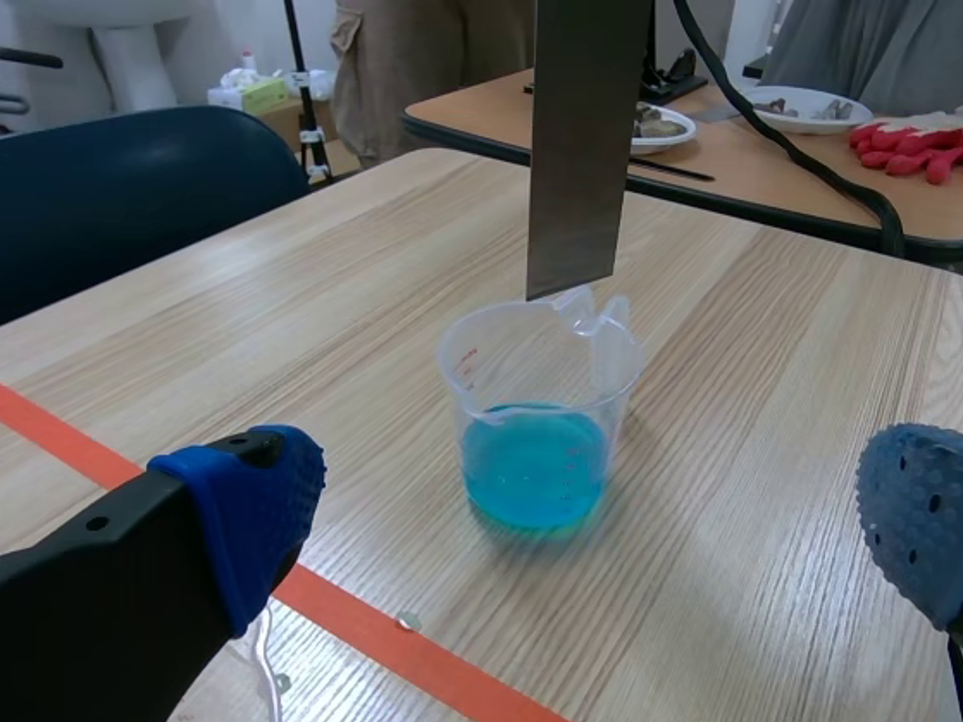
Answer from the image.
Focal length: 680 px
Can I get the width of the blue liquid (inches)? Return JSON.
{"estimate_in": 2.7}
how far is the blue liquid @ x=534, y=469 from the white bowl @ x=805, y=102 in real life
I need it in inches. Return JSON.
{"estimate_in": 34.4}
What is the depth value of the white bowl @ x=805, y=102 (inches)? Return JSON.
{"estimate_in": 37.2}
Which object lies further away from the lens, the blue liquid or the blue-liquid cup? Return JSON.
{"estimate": "blue-liquid cup"}
